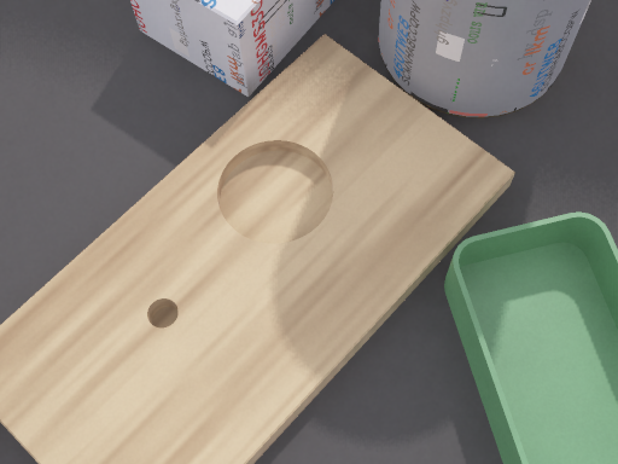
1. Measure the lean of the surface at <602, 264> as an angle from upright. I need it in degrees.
around 0 deg
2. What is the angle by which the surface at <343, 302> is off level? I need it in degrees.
around 0 deg
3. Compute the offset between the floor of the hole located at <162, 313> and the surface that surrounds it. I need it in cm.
around 0.8 cm
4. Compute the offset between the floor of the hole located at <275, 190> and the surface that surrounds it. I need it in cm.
around 0.7 cm
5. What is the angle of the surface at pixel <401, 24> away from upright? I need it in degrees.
around 0 deg
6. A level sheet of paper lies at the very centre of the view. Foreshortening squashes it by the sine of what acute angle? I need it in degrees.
around 65 deg
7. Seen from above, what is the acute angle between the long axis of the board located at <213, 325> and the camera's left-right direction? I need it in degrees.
around 47 deg
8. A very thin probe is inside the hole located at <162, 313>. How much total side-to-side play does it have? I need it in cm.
around 0.9 cm
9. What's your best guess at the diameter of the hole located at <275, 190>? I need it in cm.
around 3.7 cm
